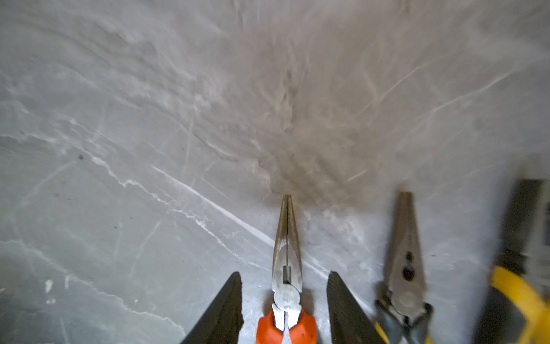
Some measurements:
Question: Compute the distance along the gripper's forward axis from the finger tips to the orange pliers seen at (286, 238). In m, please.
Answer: 0.031 m.

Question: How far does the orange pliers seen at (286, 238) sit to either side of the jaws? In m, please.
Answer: Right: 0.003 m.

